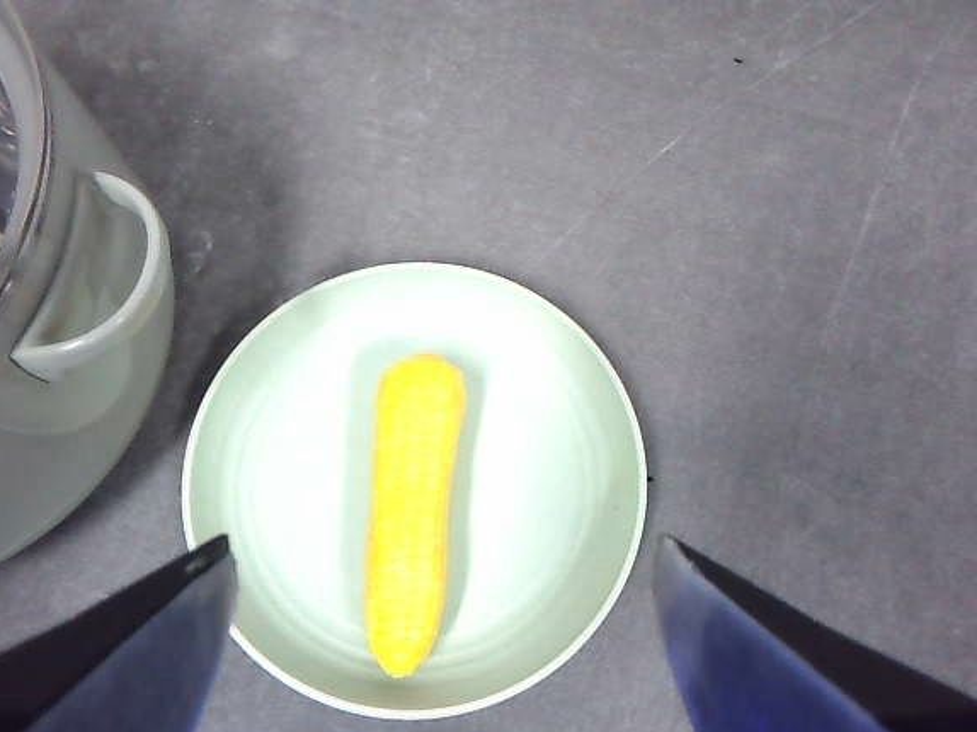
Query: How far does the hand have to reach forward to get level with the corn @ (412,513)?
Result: Ignoring sideways offset, the corn @ (412,513) is ahead of the fingertips along the gripper's axis by 15.9 centimeters.
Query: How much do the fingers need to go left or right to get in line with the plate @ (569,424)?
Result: The lateral move that lines the hand up with the plate @ (569,424) is 5.8 centimeters right.
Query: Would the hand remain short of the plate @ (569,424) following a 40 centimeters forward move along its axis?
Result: no
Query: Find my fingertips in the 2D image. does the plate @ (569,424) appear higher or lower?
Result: In the 2D image, the plate @ (569,424) appears higher than the fingertips.
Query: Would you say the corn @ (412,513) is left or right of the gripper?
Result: In this image, the corn @ (412,513) sits on the gripper's left.
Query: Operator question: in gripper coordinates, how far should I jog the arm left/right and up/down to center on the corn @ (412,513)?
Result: Aligning the claw with the corn @ (412,513) in gripper coordinates takes 1.3 centimeters left and 8.1 centimeters down.
